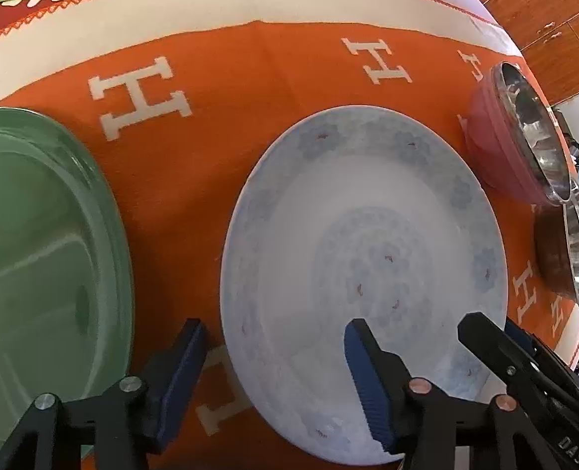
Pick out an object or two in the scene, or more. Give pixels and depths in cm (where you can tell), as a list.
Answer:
- round pale-blue patterned ceramic plate (362, 279): 15.0 cm
- green glass plate (1, 270)
- orange cloth (254, 75): 15.8 cm

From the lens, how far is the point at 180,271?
0.126 m

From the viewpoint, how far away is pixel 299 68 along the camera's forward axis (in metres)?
0.170

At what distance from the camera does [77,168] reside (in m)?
0.101

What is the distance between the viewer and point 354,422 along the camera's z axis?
0.414 ft

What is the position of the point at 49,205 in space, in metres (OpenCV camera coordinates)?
(-0.102, -0.014, 0.101)

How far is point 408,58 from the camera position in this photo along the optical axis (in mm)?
216

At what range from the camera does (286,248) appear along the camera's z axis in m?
0.135

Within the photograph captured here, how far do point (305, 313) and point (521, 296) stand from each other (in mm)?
221

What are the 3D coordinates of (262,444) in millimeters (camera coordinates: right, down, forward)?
(-12, 100, 122)

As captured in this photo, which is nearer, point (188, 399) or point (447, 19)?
point (188, 399)

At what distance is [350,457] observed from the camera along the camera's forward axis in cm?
10.7

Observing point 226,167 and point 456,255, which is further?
point 456,255

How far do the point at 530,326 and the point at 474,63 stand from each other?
0.288m

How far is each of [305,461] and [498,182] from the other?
0.228 metres

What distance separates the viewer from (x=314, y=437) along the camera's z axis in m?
0.107

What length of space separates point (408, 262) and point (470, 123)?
0.129 m

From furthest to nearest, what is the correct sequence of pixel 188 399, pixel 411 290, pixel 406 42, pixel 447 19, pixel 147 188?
pixel 447 19
pixel 406 42
pixel 411 290
pixel 147 188
pixel 188 399
